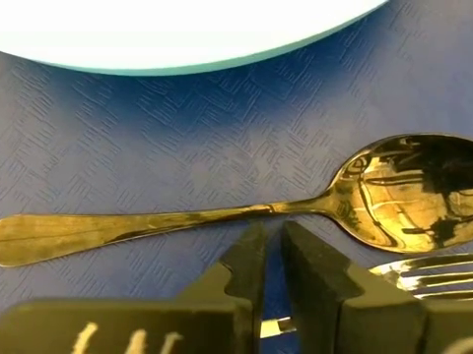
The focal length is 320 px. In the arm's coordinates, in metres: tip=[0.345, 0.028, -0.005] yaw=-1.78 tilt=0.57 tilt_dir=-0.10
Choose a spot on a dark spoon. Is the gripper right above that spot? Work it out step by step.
Dark spoon: pixel (249, 211)
Where the gripper would land: (271, 232)
Error right in the image ≈ -0.008 m
Error up in the image ≈ 0.007 m
Image right, in the arm's axes = (cos(yaw), sin(yaw)) = (cos(-1.78), sin(-1.78)) = (-0.208, -0.978)
Image up, in the arm's axes = (-sin(yaw), cos(yaw)) = (0.978, -0.208)
Move = error right · image right + error up · image up = -0.008 · (-0.208, -0.978) + 0.007 · (0.978, -0.208) = (0.009, 0.006) m
Goal = tip + move = (0.345, 0.028) + (0.009, 0.006) = (0.354, 0.034) m
Length of the move = √(0.009² + 0.006²) = 0.011 m
Lined up (within 0.02 m)? 0.011 < 0.02, so yes
